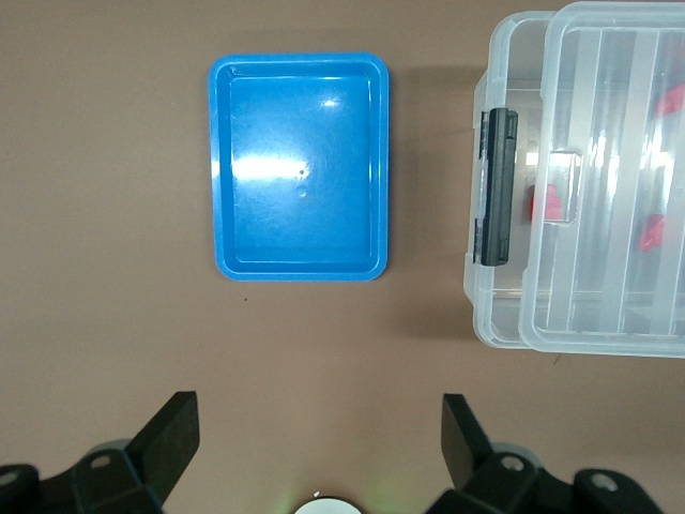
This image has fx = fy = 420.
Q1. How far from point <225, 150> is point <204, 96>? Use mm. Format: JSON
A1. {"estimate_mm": 89}

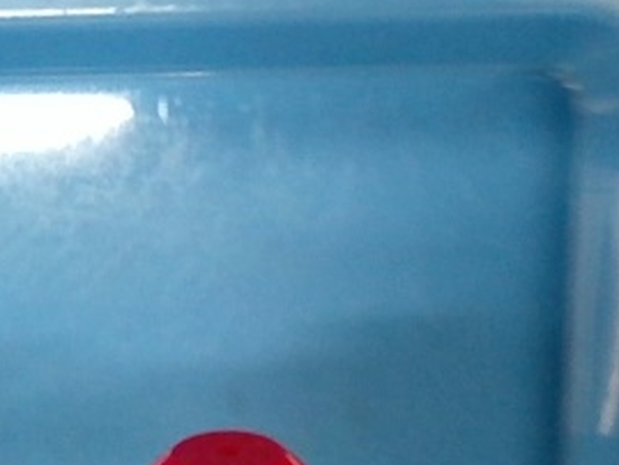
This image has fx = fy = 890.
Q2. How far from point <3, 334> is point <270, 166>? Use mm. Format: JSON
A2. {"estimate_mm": 80}

